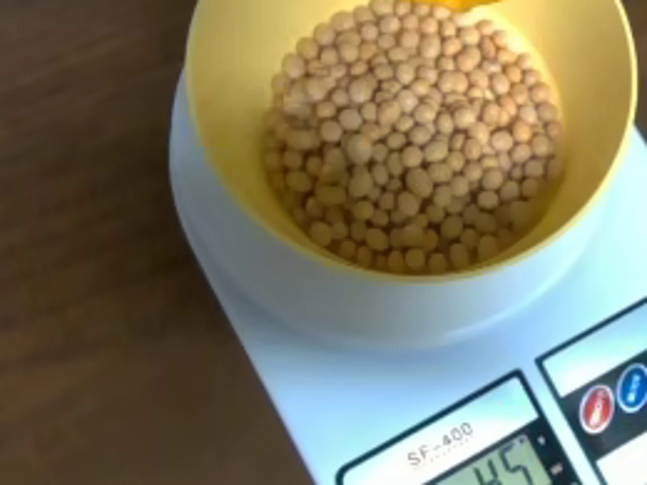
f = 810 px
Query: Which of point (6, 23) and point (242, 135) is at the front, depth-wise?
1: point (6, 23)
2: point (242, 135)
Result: 2
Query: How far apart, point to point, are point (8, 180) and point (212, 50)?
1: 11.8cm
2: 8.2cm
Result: 1
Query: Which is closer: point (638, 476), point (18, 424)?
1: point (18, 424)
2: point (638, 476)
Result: 2
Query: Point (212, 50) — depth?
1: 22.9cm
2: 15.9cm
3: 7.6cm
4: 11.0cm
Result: 1
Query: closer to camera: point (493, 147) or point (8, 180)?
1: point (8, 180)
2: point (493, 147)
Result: 2
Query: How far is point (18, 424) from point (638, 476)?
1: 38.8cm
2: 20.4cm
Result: 2
